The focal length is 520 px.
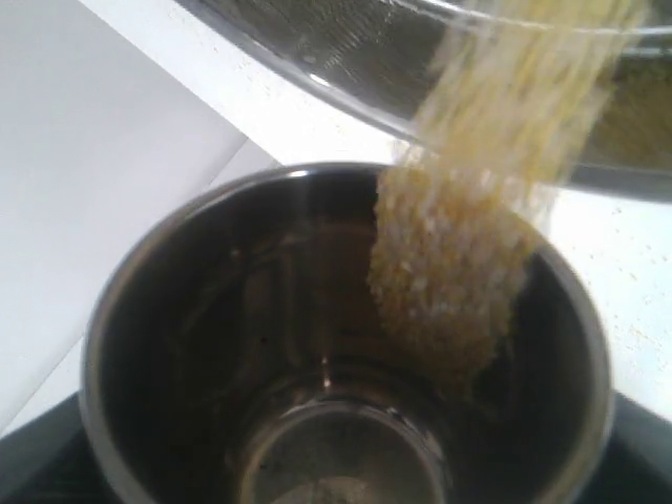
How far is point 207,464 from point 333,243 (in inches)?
2.10

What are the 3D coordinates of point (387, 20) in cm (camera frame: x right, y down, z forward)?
(1.5, -5.7, 14.1)

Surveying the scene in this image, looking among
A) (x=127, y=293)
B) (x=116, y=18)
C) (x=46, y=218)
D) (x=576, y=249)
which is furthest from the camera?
(x=46, y=218)

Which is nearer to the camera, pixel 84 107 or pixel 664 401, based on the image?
pixel 664 401

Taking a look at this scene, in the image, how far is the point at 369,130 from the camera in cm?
28.4

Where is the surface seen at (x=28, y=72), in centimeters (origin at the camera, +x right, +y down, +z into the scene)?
(-45.3, -23.1, 77.4)

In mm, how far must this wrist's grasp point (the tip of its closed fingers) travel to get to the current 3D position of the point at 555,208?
153

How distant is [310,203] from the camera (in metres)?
0.107

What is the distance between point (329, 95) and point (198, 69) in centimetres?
27.1

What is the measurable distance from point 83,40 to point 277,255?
0.843 meters

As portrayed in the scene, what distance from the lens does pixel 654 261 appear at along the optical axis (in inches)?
8.60

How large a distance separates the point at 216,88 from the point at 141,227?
0.498 meters

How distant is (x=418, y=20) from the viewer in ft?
0.461

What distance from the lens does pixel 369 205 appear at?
0.349 feet

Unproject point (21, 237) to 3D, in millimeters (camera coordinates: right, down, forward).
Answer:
(-459, 13, 766)

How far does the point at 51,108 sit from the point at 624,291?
2.644ft

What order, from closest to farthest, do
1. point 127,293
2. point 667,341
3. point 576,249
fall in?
1. point 127,293
2. point 576,249
3. point 667,341

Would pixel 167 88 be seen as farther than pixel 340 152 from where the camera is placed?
Yes

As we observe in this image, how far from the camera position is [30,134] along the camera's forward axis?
77.5 centimetres

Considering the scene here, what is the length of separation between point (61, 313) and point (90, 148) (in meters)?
0.254

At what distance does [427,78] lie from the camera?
0.135 metres

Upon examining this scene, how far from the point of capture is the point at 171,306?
0.318 feet

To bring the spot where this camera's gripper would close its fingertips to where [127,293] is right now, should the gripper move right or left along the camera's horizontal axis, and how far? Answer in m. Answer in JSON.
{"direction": "left", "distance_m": 0.035}

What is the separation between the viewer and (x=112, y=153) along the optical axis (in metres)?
0.818

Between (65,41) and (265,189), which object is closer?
(265,189)

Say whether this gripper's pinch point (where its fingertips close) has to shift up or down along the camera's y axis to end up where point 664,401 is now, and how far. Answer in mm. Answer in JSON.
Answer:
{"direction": "down", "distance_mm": 84}

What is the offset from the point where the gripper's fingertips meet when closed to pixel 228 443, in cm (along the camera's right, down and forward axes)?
(-2.6, 1.7, -0.2)
